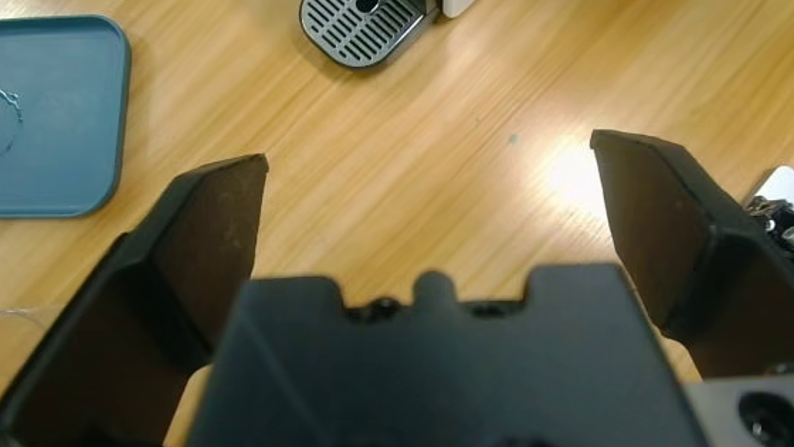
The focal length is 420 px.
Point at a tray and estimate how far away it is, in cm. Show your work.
Pixel: (40, 115)
Endpoints: (48, 17), (48, 217)
Span in the image = 217 - 17 = 200 px
Physical span ≈ 17.2 cm
Depth = focal length * physical span / span in the image = 420 * 17.2 / 200 = 36.1 cm
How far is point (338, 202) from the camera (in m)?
0.338
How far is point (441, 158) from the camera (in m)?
0.342
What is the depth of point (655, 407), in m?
0.043
